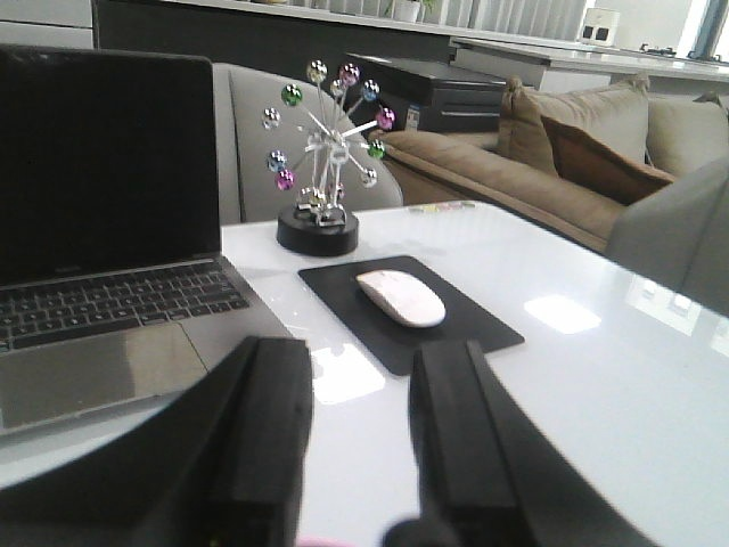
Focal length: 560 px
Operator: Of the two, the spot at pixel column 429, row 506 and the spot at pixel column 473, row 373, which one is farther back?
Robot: The spot at pixel column 473, row 373.
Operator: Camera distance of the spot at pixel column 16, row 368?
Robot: 41.4 cm.
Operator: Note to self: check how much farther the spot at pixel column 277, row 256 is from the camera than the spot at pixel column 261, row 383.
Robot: 56.8 cm.
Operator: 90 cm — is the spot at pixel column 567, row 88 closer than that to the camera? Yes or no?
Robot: No.
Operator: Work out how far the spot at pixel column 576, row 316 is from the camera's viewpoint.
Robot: 63.1 cm.
